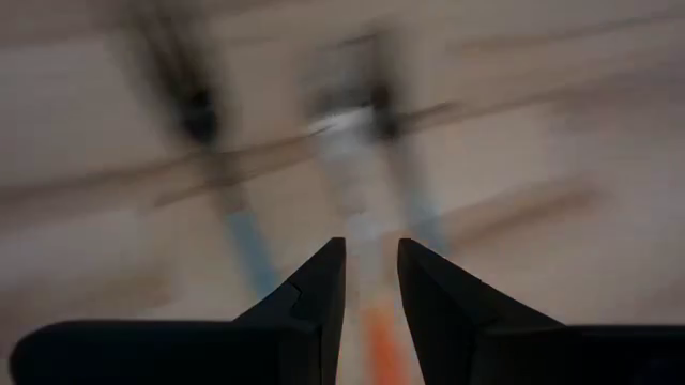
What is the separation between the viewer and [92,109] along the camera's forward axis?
137 millimetres

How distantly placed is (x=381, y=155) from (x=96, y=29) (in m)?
0.129

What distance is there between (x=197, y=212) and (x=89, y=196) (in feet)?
0.137

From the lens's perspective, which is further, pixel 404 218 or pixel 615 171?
pixel 615 171

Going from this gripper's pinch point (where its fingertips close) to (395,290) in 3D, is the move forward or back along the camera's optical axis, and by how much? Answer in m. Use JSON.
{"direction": "forward", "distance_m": 0.067}

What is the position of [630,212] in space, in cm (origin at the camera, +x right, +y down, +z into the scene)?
(17.6, 1.0, 21.1)

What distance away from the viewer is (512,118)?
0.185 meters

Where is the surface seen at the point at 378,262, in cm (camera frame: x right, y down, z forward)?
(1.7, 3.3, 17.3)

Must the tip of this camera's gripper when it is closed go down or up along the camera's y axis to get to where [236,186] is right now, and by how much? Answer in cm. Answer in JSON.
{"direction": "up", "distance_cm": 2.3}

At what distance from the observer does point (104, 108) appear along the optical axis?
138mm

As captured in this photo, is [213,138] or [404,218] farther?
[404,218]

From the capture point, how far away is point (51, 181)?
0.446ft

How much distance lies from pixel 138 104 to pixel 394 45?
11.6 cm

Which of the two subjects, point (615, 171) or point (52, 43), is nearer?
point (52, 43)

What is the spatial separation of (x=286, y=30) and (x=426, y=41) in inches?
2.68

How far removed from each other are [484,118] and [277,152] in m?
0.108

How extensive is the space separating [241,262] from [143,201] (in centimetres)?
4.8

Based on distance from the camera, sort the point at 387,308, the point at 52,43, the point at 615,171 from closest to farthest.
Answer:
1. the point at 52,43
2. the point at 387,308
3. the point at 615,171

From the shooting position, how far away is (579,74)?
0.193 meters

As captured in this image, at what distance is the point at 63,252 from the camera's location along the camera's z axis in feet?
0.456

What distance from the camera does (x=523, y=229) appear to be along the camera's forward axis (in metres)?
0.193

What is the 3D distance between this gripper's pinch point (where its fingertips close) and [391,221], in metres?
0.065

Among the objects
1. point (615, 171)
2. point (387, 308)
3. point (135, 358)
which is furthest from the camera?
point (615, 171)

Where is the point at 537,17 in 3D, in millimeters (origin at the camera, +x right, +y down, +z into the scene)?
(103, -96, 184)

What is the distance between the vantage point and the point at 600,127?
0.200m

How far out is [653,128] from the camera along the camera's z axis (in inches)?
8.26

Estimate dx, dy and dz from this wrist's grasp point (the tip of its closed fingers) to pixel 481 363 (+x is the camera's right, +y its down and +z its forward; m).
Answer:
(0.012, 0.008, -0.054)
